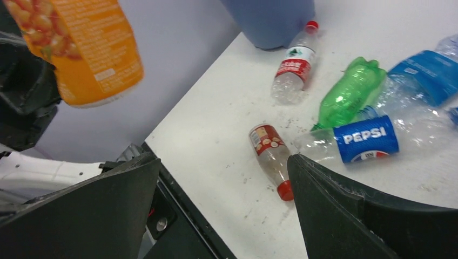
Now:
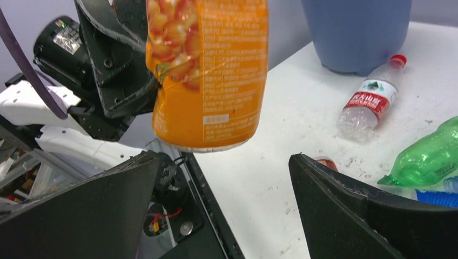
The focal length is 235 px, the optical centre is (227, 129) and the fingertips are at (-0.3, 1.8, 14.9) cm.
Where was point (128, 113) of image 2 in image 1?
[40, 106]
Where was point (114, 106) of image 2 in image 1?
[23, 101]
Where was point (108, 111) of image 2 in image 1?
[20, 108]
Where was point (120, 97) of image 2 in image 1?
[25, 93]
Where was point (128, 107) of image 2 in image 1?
[37, 97]
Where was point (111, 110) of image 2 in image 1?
[23, 106]
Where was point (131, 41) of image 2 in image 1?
[9, 40]
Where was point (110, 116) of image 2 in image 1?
[24, 112]
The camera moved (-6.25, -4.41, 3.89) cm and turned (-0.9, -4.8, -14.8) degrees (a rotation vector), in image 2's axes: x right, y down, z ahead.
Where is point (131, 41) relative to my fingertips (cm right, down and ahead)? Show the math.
Match in image 1: (9, 40)
Lens distortion: small
With the camera's turn undone = (9, 40) rotated by (0.9, 4.8, 14.8) degrees = (69, -6)
Parallax in x = 69 - 131 = -62 px
Pixels from centre = 69 - 227 = -158 px
Depth = (focal length · move right - pixels from centre · move ahead) / parallax = (235 · (-6.25) - (-158) · 3.89) / (-62) = (-1468.75 - (-614.62)) / (-62) = -854.13 / (-62) = 13.8 cm
Right of the camera = (x - centre x) · depth / focal length = (131 - 227) · 13.8 / 235 = -5.6 cm
Down from the camera = (y - centre y) · depth / focal length = (41 - 129) · 13.8 / 235 = -5.2 cm
Offset = (right, down, depth) - fingertips = (-5.6, -5.2, 13.8) - (-0.3, 1.8, 14.9) = (-5.3, -7.0, -1.1) cm
Is that point where the fingertips would close? no
